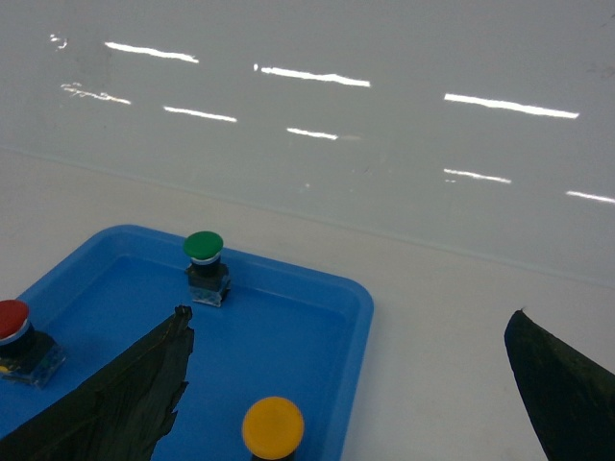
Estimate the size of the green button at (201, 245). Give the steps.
Real size ≈ 3.6 cm
Edge pixels: (184, 245), (222, 245)
Apparent size = 222 - 184 = 38 px
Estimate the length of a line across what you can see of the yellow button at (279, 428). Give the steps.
Real size ≈ 3.8 cm
Edge pixels: (242, 428), (303, 428)
Apparent size = 303 - 242 = 61 px
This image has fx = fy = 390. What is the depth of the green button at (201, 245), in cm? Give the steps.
Distance = focal length · real size / apparent size = 390 · 3.6 / 38 = 36.9 cm
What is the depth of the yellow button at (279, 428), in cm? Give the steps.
Distance = focal length · real size / apparent size = 390 · 3.8 / 61 = 24.3 cm
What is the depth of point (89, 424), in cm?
6.5
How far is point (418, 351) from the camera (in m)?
0.378
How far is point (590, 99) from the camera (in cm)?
44.2
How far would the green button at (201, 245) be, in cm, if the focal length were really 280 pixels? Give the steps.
Distance = focal length · real size / apparent size = 280 · 3.6 / 38 = 26.5 cm
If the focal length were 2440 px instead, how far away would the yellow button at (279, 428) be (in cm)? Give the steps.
Distance = focal length · real size / apparent size = 2440 · 3.8 / 61 = 152.0 cm
